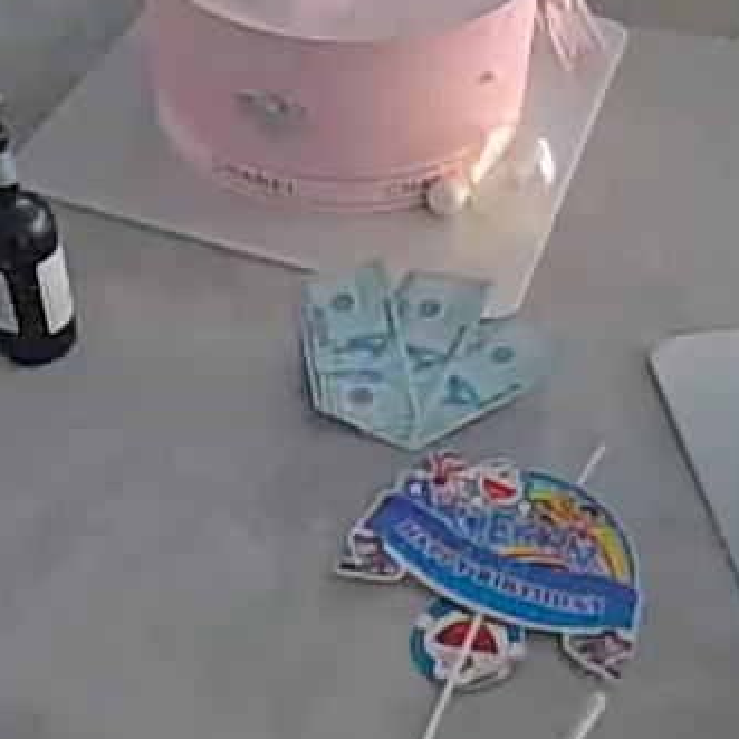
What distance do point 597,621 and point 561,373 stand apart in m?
0.127

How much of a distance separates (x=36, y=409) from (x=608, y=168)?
0.315 metres

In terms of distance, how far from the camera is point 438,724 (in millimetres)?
480

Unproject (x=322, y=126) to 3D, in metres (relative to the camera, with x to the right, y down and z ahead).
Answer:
(-0.022, -0.114, 0.623)

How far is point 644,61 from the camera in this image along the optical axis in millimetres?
751

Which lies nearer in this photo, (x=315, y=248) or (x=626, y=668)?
(x=626, y=668)

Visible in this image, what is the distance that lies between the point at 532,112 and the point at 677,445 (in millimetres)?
222

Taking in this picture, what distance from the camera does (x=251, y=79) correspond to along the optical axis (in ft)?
2.022

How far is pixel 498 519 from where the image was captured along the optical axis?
54.1cm

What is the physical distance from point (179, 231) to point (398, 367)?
0.140 meters

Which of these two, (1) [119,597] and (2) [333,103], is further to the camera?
(2) [333,103]

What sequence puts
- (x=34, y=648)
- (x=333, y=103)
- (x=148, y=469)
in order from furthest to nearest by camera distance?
1. (x=333, y=103)
2. (x=148, y=469)
3. (x=34, y=648)

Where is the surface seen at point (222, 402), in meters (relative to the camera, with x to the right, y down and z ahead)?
(-0.063, 0.014, 0.577)

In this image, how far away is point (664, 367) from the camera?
60.1cm

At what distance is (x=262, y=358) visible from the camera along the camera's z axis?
0.594 metres

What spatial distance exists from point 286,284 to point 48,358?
0.114m

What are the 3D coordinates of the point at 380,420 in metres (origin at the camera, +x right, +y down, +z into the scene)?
(0.005, 0.022, 0.573)

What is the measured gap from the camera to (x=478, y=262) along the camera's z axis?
2.097ft

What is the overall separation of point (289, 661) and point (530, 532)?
0.111 m

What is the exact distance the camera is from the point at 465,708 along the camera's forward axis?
1.586ft

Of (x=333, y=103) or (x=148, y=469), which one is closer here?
(x=148, y=469)

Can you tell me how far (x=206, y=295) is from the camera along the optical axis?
0.622 metres

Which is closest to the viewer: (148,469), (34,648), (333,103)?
(34,648)
